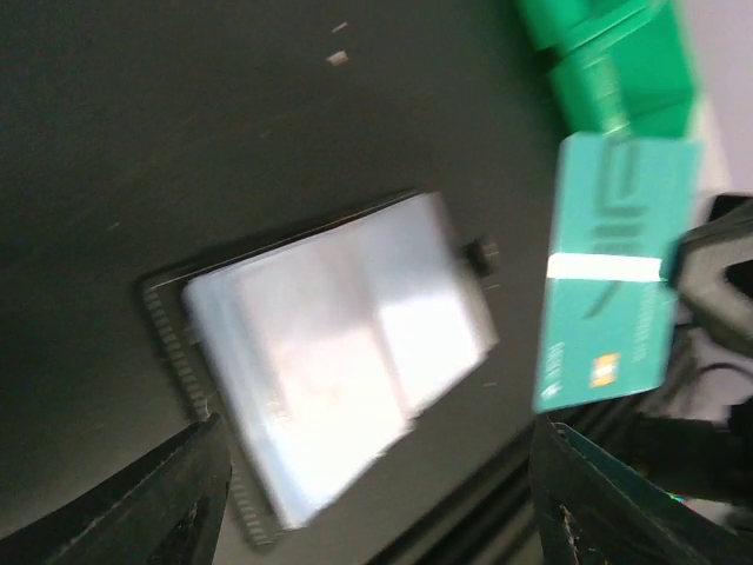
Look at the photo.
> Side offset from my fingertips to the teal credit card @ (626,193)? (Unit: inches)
2.9 to the right
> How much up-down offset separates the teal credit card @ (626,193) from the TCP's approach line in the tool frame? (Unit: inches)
1.4 up
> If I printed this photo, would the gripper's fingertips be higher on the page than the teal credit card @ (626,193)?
no
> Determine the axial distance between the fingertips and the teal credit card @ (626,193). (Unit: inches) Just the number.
2.6
